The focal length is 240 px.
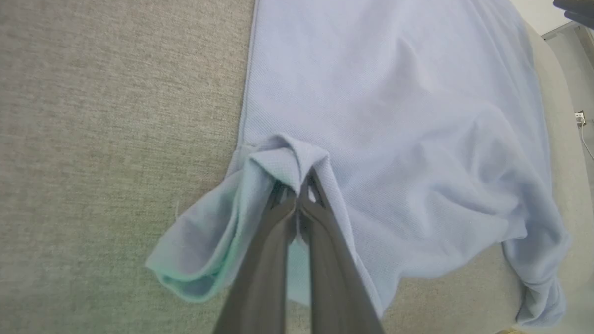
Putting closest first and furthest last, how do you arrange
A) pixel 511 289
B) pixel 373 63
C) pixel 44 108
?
pixel 44 108 < pixel 373 63 < pixel 511 289

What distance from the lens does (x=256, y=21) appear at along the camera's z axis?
13.2 centimetres

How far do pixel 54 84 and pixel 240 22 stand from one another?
0.299 ft

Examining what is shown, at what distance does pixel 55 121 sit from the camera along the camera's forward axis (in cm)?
9.1

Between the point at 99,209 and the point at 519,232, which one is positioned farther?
the point at 519,232

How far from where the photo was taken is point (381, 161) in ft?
0.53

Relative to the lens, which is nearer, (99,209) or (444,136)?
(99,209)

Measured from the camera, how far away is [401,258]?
5.99 inches

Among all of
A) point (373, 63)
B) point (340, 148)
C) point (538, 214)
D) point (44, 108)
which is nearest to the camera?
point (44, 108)

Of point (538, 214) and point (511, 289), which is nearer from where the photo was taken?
point (538, 214)

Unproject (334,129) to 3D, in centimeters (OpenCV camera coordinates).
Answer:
(2.3, -2.3, 15.0)

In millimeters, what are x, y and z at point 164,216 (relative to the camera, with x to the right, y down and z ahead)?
(-61, 23, 109)

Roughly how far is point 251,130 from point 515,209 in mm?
245

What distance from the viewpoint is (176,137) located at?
0.366 ft

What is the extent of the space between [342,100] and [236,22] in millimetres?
79

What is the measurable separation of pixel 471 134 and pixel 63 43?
10.28 inches

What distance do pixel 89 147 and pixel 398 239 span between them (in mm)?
171

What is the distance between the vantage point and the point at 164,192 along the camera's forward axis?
109mm

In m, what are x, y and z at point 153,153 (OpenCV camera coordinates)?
(-0.065, -0.006, 0.107)

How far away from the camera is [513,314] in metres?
0.26

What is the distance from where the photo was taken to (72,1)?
0.307 ft

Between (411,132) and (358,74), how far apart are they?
0.181 feet

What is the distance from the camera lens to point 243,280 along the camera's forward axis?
6.0cm
